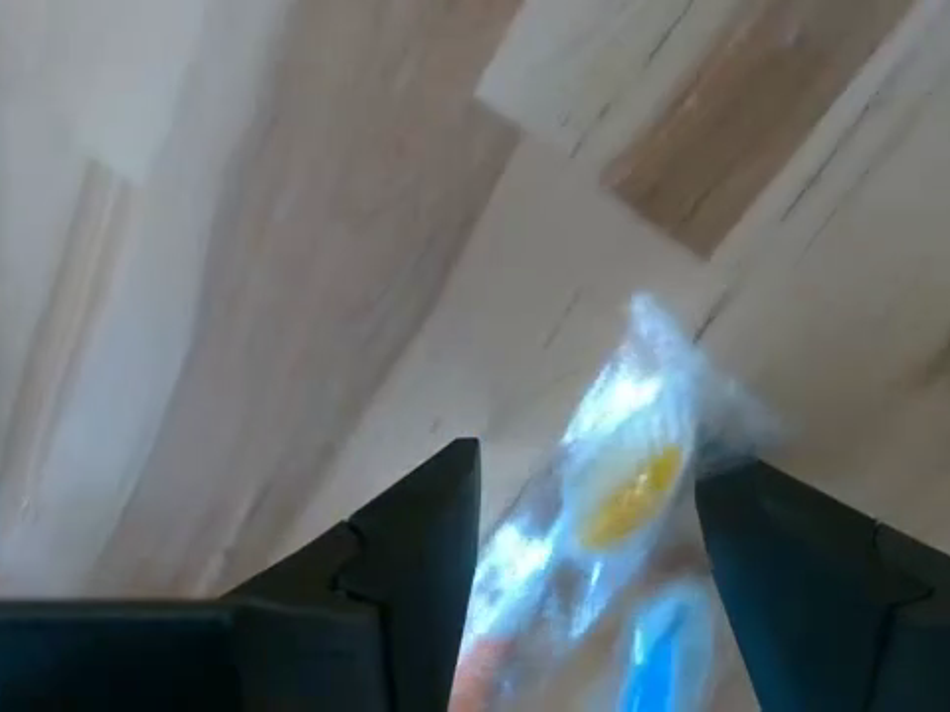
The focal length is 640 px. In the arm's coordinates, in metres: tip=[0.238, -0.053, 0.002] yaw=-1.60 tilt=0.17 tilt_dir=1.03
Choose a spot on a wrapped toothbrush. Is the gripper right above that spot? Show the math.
Wrapped toothbrush: at (640, 424)
Spot straight below the gripper: (587, 450)
Offset right in the image ≈ 0.009 m
Offset up in the image ≈ 0.006 m
Image right, in the arm's axes = (cos(yaw), sin(yaw)) = (cos(-1.60), sin(-1.60)) = (-0.029, -1.000)
Image up, in the arm's axes = (-sin(yaw), cos(yaw)) = (1.000, -0.029)
Move = offset right × image right + offset up × image up = 0.009 × (-0.029, -1.000) + 0.006 × (1.000, -0.029) = (0.006, -0.009) m
New position = tip + move = (0.238, -0.053) + (0.006, -0.009) = (0.244, -0.062) m
Distance to move = √(0.006² + (-0.009)²) = 0.011 m
Lined up (within 0.02 m)? 0.011 < 0.02, so yes
